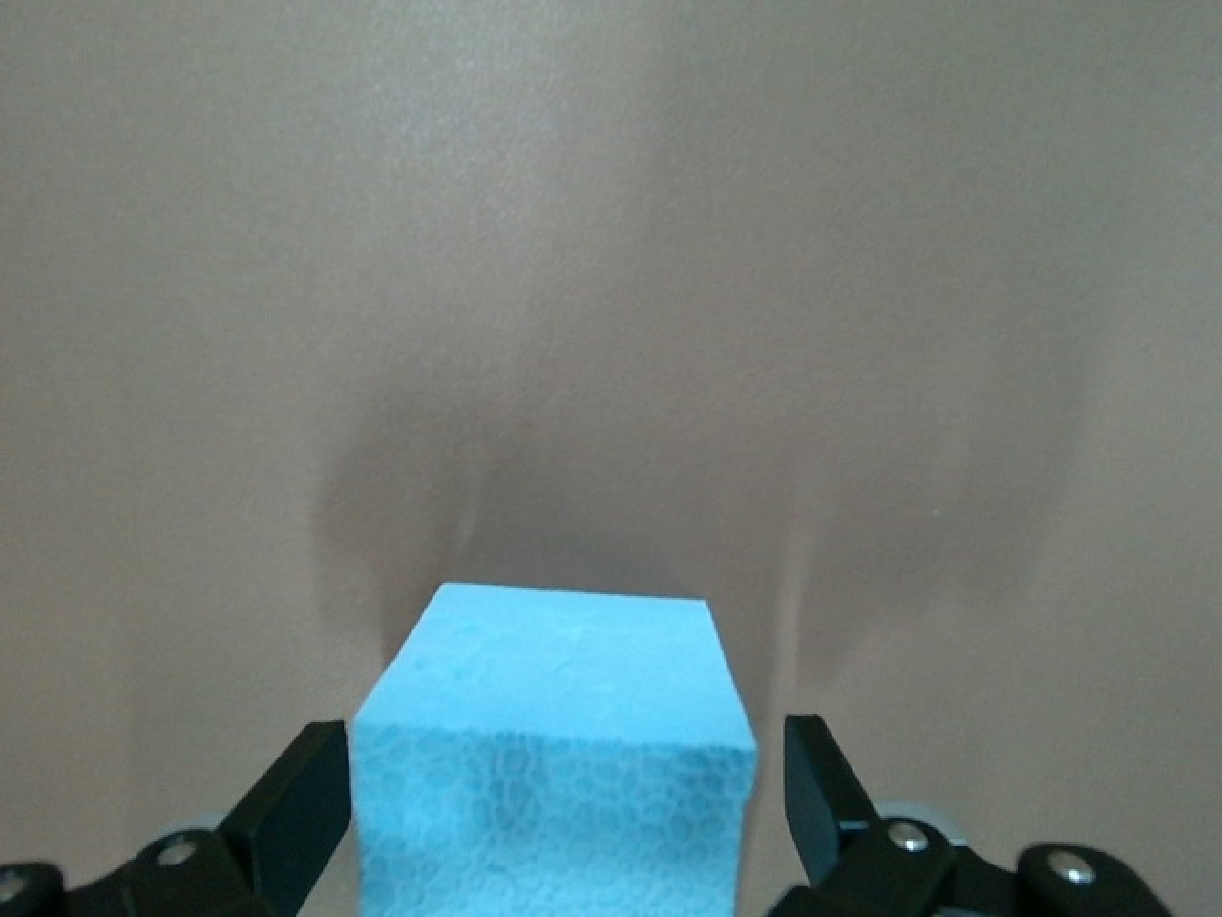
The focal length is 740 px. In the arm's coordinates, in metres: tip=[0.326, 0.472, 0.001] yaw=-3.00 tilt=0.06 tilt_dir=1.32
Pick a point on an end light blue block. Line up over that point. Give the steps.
End light blue block: at (552, 763)
Spot straight below the gripper: (568, 719)
Offset right in the image ≈ 0.003 m
Offset up in the image ≈ 0.026 m (measured parallel to the ground, though from here the point appears below the landing spot)
Image right, in the arm's axes = (cos(yaw), sin(yaw)) = (cos(-3.00), sin(-3.00)) = (-0.990, -0.141)
Image up, in the arm's axes = (-sin(yaw), cos(yaw)) = (0.141, -0.990)
Move = offset right × image right + offset up × image up = 0.003 × (-0.990, -0.141) + 0.026 × (0.141, -0.990) = (0.001, -0.026) m
Target = tip + move = (0.326, 0.472) + (0.001, -0.026) = (0.327, 0.446) m
Distance to move = √(0.001² + (-0.026)²) = 0.026 m
Lined up already (within 0.02 m)? 0.026 ≥ 0.02, so no
